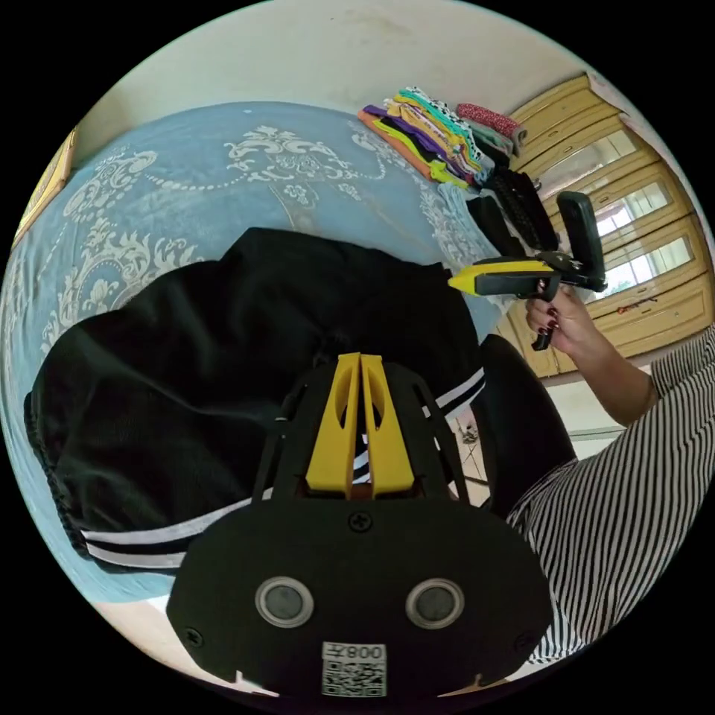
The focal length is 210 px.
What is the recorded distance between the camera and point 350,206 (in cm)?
38.6

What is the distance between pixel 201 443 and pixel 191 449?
14 mm

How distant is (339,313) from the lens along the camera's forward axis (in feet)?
0.929

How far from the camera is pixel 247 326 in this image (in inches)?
8.52

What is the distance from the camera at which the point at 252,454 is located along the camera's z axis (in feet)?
0.640

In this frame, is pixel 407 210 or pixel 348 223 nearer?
pixel 348 223

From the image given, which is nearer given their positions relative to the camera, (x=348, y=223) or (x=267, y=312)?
(x=267, y=312)

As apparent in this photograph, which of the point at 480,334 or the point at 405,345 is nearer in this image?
the point at 405,345

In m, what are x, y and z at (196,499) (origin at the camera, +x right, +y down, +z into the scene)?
(-0.172, 0.142, 0.152)

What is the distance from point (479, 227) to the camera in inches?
23.18

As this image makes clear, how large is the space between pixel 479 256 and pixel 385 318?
1.910 feet

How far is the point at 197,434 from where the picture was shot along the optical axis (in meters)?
0.170

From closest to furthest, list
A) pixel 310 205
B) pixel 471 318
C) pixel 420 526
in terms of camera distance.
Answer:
pixel 420 526, pixel 310 205, pixel 471 318

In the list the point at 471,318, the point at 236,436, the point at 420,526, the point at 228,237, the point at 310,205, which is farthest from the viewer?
the point at 471,318

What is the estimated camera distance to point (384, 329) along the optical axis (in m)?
0.311

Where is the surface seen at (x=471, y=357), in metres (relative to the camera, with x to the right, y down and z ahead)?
(0.243, -0.015, 0.417)

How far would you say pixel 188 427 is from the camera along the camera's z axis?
165mm

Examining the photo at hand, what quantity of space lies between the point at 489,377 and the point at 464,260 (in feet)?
1.184

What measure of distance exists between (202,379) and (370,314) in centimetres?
23.6

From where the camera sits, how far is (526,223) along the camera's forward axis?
0.736 m

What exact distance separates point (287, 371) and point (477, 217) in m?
0.807

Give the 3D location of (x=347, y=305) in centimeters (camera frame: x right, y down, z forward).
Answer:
(-1.7, -8.3, 29.0)

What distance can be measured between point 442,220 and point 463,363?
500 mm
